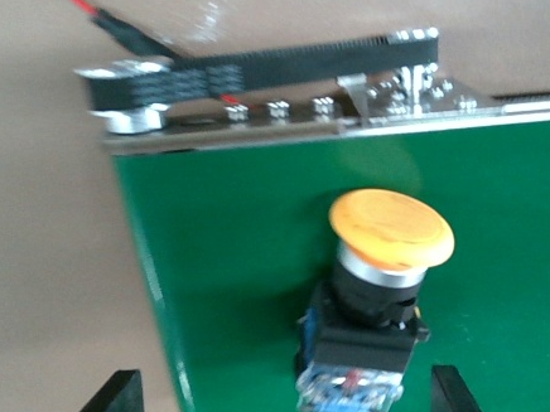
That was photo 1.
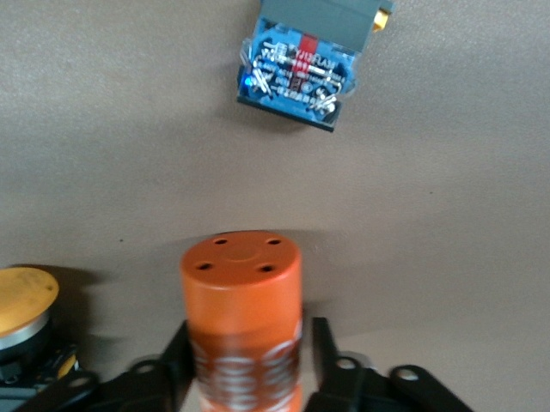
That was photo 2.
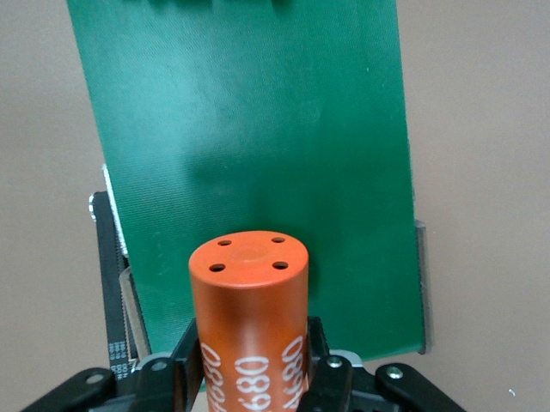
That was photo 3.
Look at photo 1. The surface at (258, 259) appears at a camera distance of 18cm.
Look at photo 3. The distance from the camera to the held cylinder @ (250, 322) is 11cm.
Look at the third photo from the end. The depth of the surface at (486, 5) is 20cm.
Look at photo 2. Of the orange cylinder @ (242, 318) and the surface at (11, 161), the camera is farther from the surface at (11, 161).
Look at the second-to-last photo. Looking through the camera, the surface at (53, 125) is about 13cm away.
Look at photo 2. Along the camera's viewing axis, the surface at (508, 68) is 13cm out.
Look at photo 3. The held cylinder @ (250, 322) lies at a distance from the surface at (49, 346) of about 21cm.
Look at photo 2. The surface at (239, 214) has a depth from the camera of 14cm.
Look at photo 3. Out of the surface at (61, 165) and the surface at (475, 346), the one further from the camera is the surface at (475, 346).
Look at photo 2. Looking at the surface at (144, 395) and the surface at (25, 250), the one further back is the surface at (25, 250).
